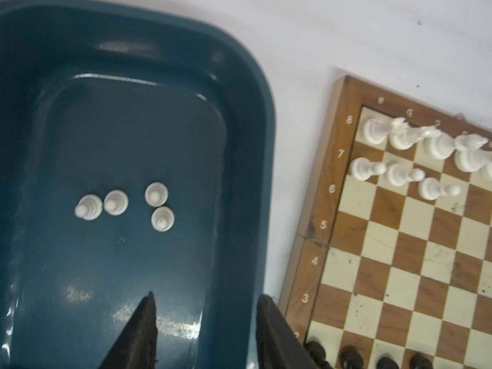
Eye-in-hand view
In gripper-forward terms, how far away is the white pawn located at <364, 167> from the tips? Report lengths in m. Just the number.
0.110
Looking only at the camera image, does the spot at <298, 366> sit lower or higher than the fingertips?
lower
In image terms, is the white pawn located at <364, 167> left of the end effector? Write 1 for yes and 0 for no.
0
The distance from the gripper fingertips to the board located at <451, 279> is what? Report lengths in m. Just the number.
0.224
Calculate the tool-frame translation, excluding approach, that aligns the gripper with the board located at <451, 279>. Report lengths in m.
right by 0.189 / down by 0.085
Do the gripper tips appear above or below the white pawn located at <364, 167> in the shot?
below
